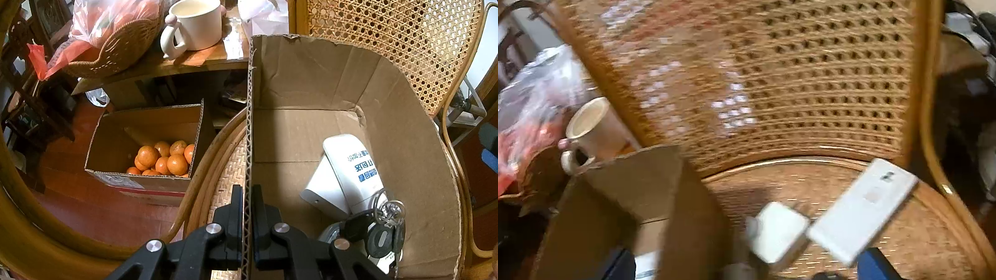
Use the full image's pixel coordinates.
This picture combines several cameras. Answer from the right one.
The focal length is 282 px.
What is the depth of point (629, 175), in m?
0.278
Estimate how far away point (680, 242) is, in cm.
18.7
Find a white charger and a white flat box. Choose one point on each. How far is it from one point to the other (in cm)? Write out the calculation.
White charger: pixel (779, 237), depth ≈ 23.6 cm
White flat box: pixel (864, 217), depth ≈ 22.5 cm
Difference across the image ≈ 7.6 cm
Depth difference = 23.6 - 22.5 = 1.1 cm
Straight-line distance = √(difference across the image² + depth difference²) = √(7.6² + 1.1²) = 7.7 cm
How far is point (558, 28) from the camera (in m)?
0.243
